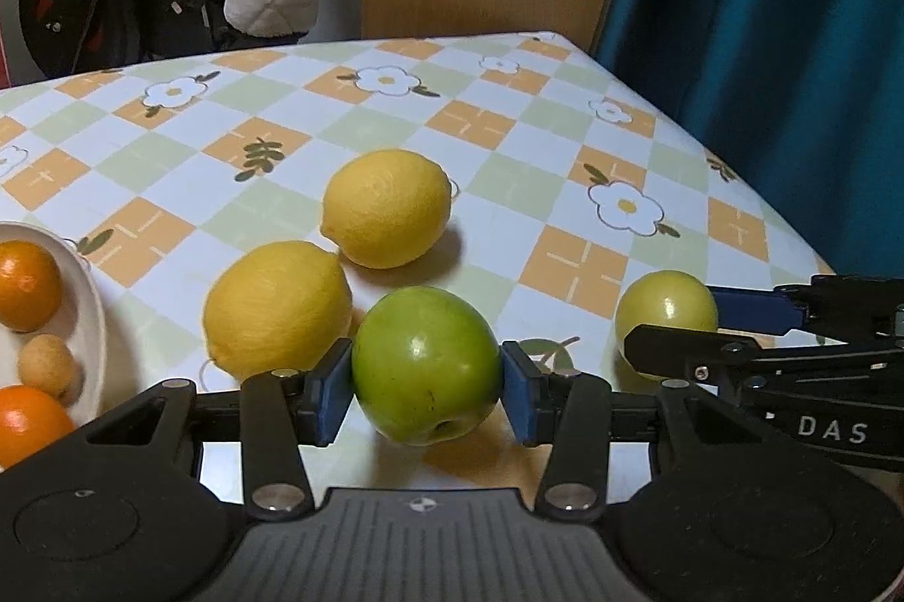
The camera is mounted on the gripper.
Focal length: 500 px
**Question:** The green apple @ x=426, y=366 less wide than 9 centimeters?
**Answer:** yes

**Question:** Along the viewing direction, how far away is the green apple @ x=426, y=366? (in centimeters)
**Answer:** about 12.7 centimeters

